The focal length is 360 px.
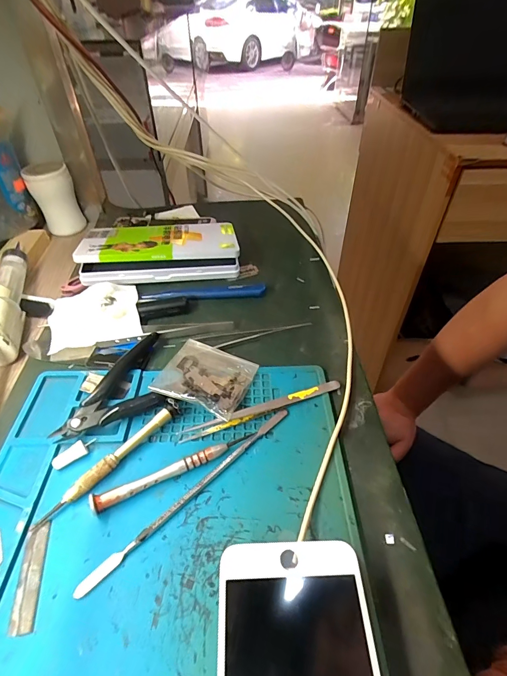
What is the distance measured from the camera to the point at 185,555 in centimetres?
21.5

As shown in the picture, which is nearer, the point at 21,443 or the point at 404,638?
the point at 404,638

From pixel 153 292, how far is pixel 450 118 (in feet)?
2.46

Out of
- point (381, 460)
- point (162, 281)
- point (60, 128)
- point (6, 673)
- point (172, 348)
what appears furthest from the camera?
point (60, 128)

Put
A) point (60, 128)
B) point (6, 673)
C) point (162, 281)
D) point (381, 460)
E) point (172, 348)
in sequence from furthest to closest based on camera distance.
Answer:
1. point (60, 128)
2. point (162, 281)
3. point (172, 348)
4. point (381, 460)
5. point (6, 673)

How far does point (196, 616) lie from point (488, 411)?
3.873ft

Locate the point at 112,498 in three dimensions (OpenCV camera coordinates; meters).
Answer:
(-0.090, 0.103, 0.230)

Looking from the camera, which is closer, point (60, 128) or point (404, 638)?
point (404, 638)

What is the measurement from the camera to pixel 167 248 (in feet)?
1.30

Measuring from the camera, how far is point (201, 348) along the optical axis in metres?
0.32

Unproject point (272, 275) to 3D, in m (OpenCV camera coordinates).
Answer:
(0.022, -0.074, 0.422)

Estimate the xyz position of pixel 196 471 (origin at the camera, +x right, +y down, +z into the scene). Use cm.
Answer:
(-4.0, 9.3, 24.9)

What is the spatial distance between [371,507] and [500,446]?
3.686ft

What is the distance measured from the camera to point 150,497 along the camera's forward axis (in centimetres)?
23.9

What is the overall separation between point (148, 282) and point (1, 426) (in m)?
0.20

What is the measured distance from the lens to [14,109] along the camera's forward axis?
44.3 centimetres

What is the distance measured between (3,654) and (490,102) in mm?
1121

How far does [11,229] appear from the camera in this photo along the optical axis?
459 millimetres

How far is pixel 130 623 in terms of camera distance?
0.633 feet

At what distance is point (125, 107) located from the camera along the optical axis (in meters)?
0.37

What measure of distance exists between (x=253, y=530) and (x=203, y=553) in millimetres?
33

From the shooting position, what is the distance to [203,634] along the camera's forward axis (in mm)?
189

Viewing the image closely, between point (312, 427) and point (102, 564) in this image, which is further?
point (312, 427)
